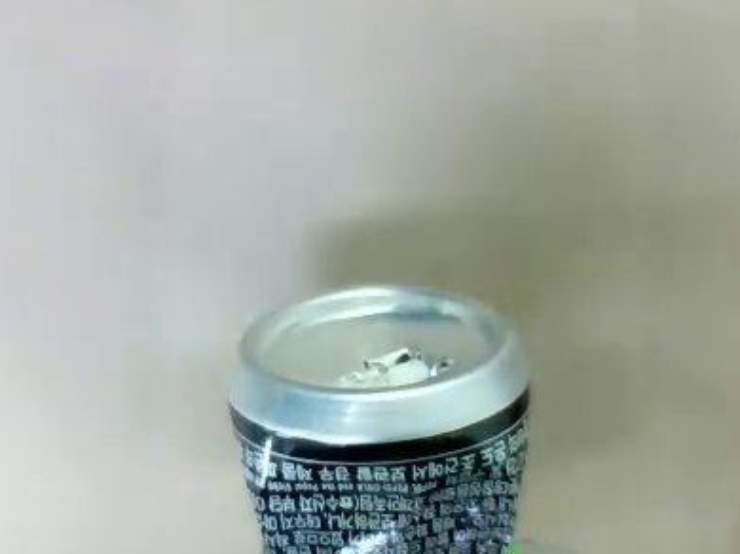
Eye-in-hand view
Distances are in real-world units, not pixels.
Measure pixel (124, 376) to pixel (388, 479), straight line. Round it. -> ~10 cm
From the camera, how far is pixel (124, 376)? Round it. -> Looks like 18 cm.
Which is closest to the camera between pixel (145, 537) and pixel (361, 386)? -> The nearer one is pixel (361, 386).
the depth at pixel (226, 154)? Round it. -> Depth: 15 cm.
How far from pixel (361, 386) is pixel (587, 405)? Round it. -> About 8 cm.
What depth does the camera see pixel (587, 405) at? Round it. -> About 16 cm from the camera.
How much distance separates the camera from pixel (388, 479)? Round it. -> I'd estimate 10 cm.
What's the camera's distance to pixel (549, 101)? Round it. -> 14 cm or so.
